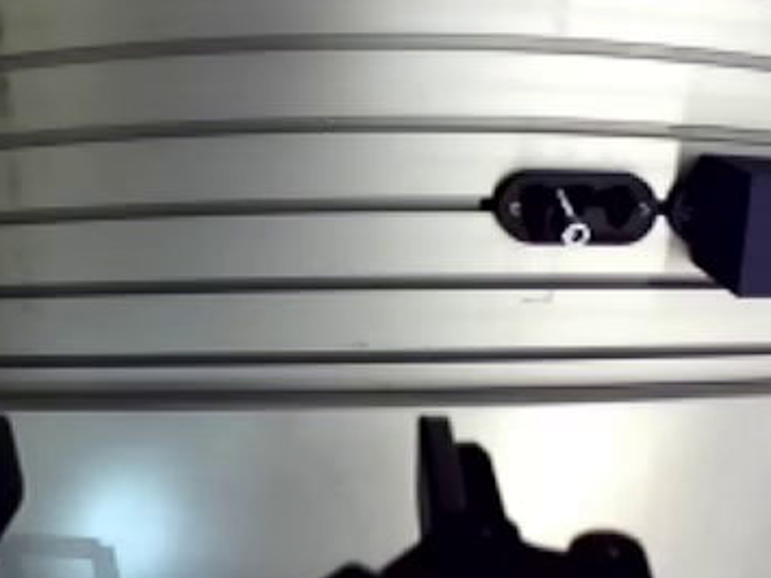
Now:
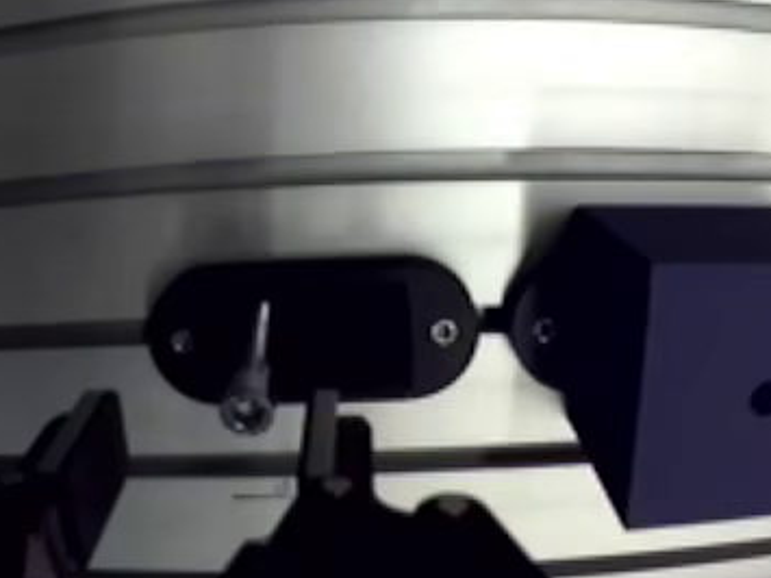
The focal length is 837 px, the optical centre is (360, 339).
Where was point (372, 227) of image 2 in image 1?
[608, 157]
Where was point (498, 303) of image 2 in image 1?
[665, 199]
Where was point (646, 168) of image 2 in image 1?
[732, 137]
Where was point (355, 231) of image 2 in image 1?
[600, 159]
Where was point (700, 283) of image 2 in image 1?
[769, 184]
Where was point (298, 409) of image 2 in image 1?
[562, 251]
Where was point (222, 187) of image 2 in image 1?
[536, 132]
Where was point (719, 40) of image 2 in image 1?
out of view
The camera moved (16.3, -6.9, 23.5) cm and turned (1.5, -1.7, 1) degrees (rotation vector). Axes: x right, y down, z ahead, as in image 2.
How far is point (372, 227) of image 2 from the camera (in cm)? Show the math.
In image 1: (608, 157)
Lens distortion: too large to triangulate
Depth: about 25.7 cm
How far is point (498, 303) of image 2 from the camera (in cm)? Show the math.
In image 1: (665, 199)
Lens distortion: too large to triangulate
Depth: about 26.5 cm
